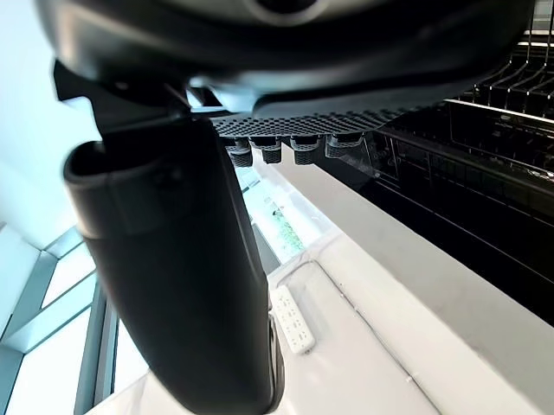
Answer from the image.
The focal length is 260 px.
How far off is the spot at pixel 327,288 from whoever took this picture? 32.8 in.
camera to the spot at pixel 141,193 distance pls 1.7 in.
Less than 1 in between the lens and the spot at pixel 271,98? No.
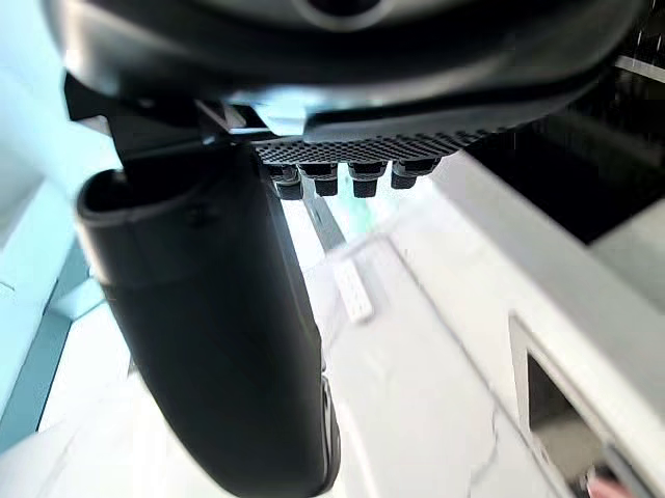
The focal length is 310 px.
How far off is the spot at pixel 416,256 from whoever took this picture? 35.6 in.
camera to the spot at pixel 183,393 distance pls 2.1 in.
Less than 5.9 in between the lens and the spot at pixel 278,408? Yes.
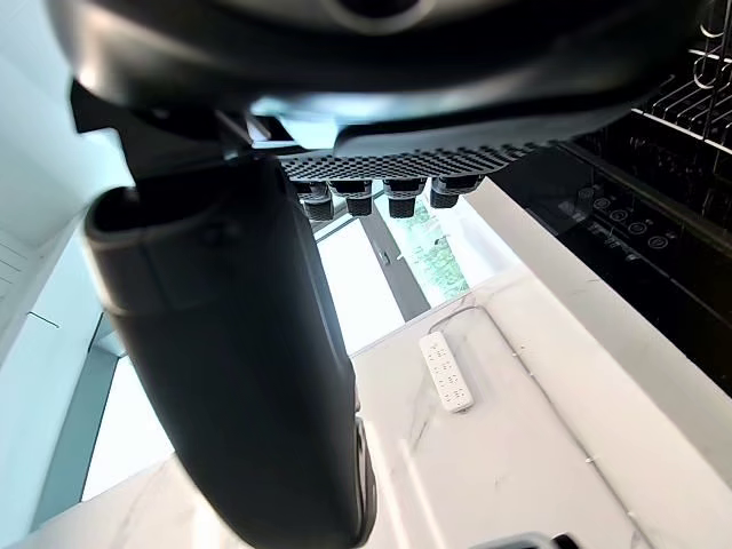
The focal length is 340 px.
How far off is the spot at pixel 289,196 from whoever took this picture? 2.3 in.
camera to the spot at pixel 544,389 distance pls 31.2 in.
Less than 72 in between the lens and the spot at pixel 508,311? Yes.
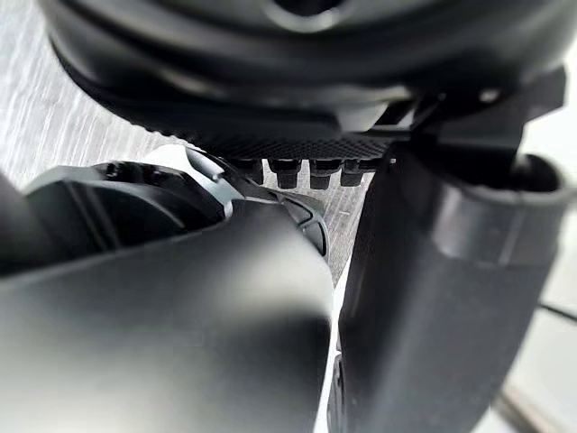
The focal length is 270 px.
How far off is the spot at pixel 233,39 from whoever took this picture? 1.7 in.
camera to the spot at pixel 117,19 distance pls 1.7 in.
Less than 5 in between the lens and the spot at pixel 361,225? Yes.
